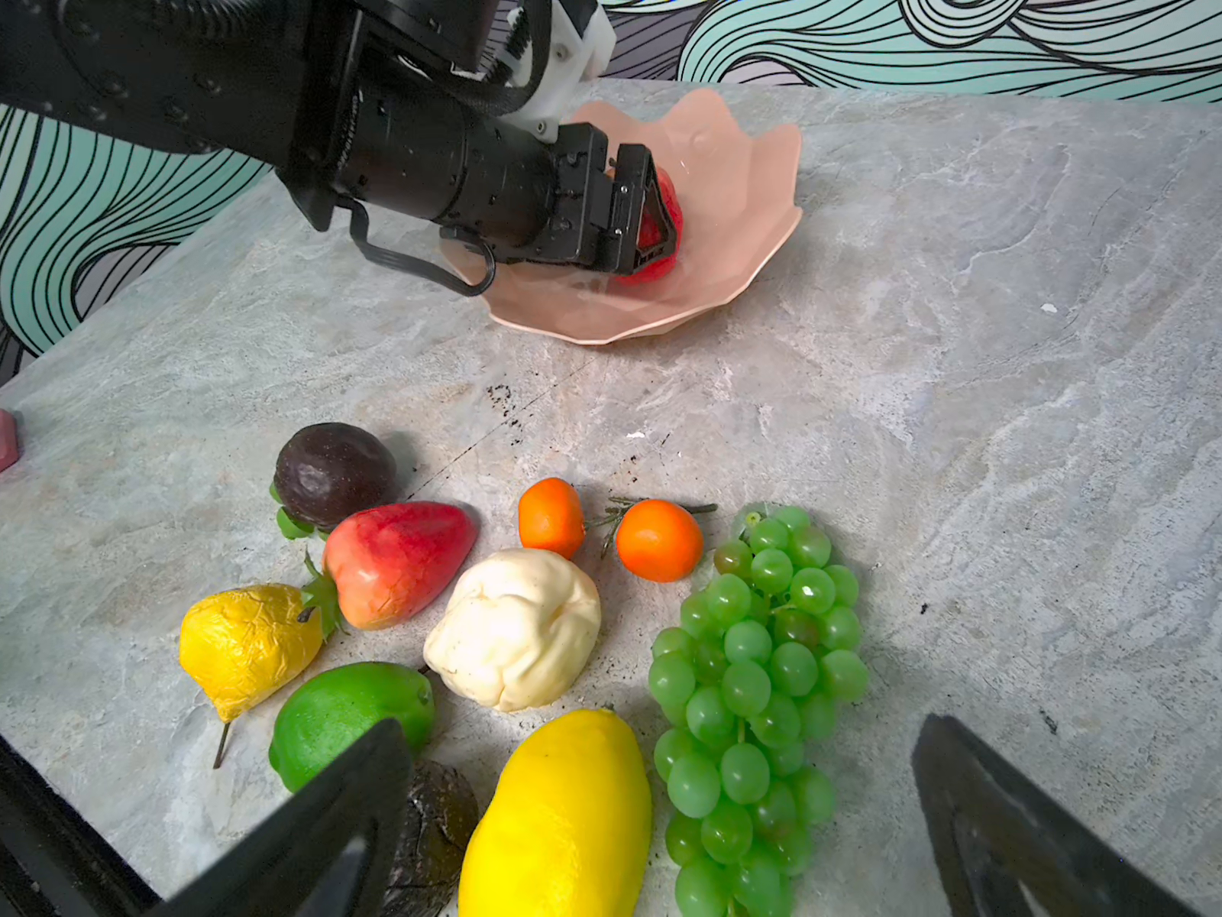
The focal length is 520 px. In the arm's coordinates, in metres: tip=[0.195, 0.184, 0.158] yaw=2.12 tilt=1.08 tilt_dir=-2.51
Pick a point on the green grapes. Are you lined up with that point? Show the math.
Green grapes: at (755, 674)
Going straight down, the gripper lands at: (699, 786)
Offset right in the picture ≈ 0.023 m
Offset up in the picture ≈ 0.032 m
Picture right, in the arm's axes = (cos(yaw), sin(yaw)) = (cos(2.12), sin(2.12)) = (-0.522, 0.853)
Picture up, in the arm's axes = (-sin(yaw), cos(yaw)) = (-0.853, -0.522)
Move = offset right × picture right + offset up × picture up = 0.023 × (-0.522, 0.853) + 0.032 × (-0.853, -0.522) = (-0.039, 0.003) m
Target = tip + move = (0.195, 0.184) + (-0.039, 0.003) = (0.156, 0.187) m
Distance to move = √((-0.039)² + 0.003²) = 0.039 m
Lined up (within 0.02 m)? 0.039 ≥ 0.02, so no
